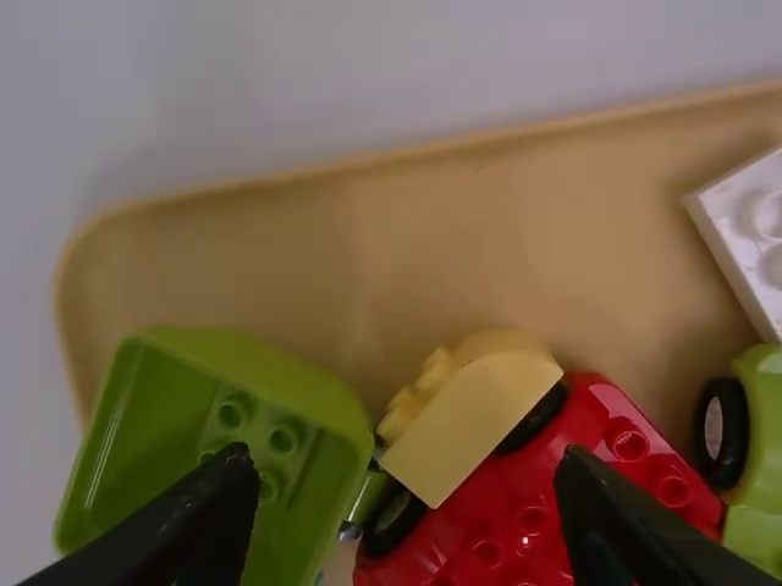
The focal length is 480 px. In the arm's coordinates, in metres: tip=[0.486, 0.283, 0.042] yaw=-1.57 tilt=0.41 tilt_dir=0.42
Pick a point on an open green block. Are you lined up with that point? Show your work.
Open green block: at (331, 391)
Going straight down, the gripper lands at: (422, 424)
Offset right in the image ≈ -0.025 m
Offset up in the image ≈ 0.006 m
Image right, in the arm's axes = (cos(yaw), sin(yaw)) = (cos(-1.57), sin(-1.57)) = (0.001, -1.000)
Image up, in the arm's axes = (-sin(yaw), cos(yaw)) = (1.000, 0.001)
Move = offset right × image right + offset up × image up = -0.025 × (0.001, -1.000) + 0.006 × (1.000, 0.001) = (0.006, 0.025) m
Goal = tip + move = (0.486, 0.283) + (0.006, 0.025) = (0.492, 0.308) m
Distance to move = √(0.006² + 0.025²) = 0.026 m
Lined up (within 0.02 m)? 0.026 ≥ 0.02, so no
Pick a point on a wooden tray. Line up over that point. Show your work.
Wooden tray: at (306, 244)
Going straight down, the gripper lands at: (422, 424)
Offset right in the image ≈ -0.039 m
Offset up in the image ≈ 0.046 m
Image right, in the arm's axes = (cos(yaw), sin(yaw)) = (cos(-1.57), sin(-1.57)) = (0.001, -1.000)
Image up, in the arm's axes = (-sin(yaw), cos(yaw)) = (1.000, 0.001)
Move = offset right × image right + offset up × image up = -0.039 × (0.001, -1.000) + 0.046 × (1.000, 0.001) = (0.046, 0.039) m
Goal = tip + move = (0.486, 0.283) + (0.046, 0.039) = (0.532, 0.322) m
Distance to move = √(0.046² + 0.039²) = 0.060 m
Lined up before the move (within 0.02 m)? 0.060 ≥ 0.02, so no
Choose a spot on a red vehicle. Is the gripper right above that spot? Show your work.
Red vehicle: at (513, 526)
Going straight down, the gripper lands at: (422, 424)
Offset right in the image ≈ 0.023 m
Offset up in the image ≈ -0.027 m
Image right, in the arm's axes = (cos(yaw), sin(yaw)) = (cos(-1.57), sin(-1.57)) = (0.001, -1.000)
Image up, in the arm's axes = (-sin(yaw), cos(yaw)) = (1.000, 0.001)
Move = offset right × image right + offset up × image up = 0.023 × (0.001, -1.000) + (-0.027) × (1.000, 0.001) = (-0.027, -0.023) m
Goal = tip + move = (0.486, 0.283) + (-0.027, -0.023) = (0.459, 0.260) m
Distance to move = √((-0.027)² + (-0.023)²) = 0.035 m
Lined up (within 0.02 m)? 0.035 ≥ 0.02, so no
